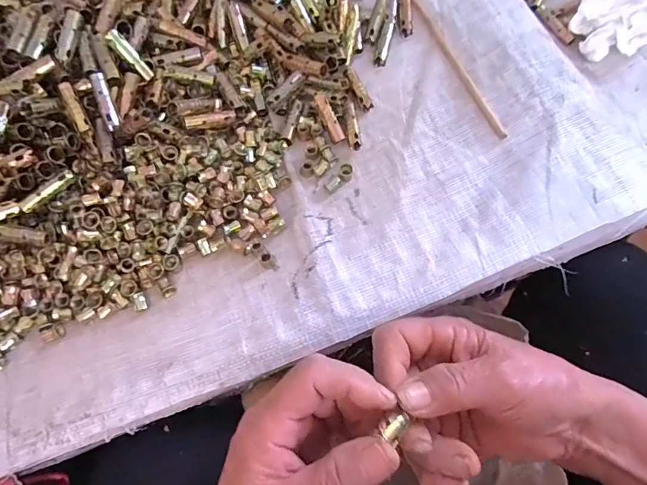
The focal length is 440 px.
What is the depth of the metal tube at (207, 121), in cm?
34.9
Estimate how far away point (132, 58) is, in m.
0.335
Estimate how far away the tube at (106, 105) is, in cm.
32.7
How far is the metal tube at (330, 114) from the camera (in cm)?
35.6
